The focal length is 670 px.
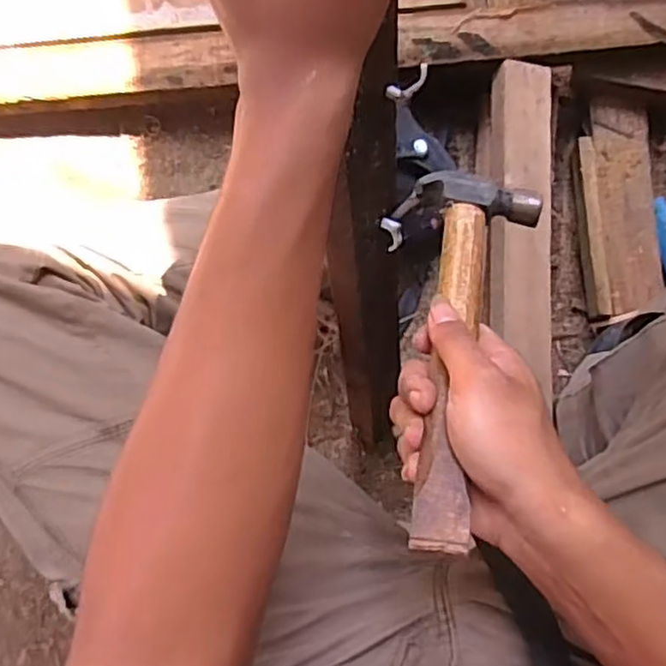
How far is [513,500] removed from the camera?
1.008ft

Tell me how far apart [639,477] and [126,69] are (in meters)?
0.650

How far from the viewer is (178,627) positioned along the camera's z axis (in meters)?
0.260

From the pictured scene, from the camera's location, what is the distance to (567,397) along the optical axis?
2.037ft

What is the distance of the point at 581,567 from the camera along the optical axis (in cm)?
30.0

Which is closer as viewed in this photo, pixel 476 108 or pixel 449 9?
pixel 449 9

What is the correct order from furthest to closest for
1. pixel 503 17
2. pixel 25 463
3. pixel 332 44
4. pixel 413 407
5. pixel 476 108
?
pixel 476 108 > pixel 503 17 > pixel 25 463 > pixel 413 407 > pixel 332 44

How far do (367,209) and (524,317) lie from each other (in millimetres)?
328

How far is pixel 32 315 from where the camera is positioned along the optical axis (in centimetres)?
45.6

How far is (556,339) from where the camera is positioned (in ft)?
2.630

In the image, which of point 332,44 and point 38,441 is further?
point 38,441

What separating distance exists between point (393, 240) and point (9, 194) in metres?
0.581

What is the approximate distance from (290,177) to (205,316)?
2.48 inches

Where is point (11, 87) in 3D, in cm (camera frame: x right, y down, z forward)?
(-34.4, -26.6, 74.9)

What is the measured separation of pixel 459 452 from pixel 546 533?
0.176 ft

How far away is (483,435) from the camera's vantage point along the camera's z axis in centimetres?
31.3

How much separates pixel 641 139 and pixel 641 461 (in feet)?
1.583

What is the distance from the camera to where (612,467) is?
0.426 meters

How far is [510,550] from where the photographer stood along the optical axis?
327 mm

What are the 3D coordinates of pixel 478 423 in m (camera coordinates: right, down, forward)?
(0.070, 0.042, 0.314)

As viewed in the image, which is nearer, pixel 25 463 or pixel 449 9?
pixel 25 463

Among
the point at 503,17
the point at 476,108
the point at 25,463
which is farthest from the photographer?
the point at 476,108

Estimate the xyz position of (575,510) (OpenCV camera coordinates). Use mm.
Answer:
(111, 80, 300)
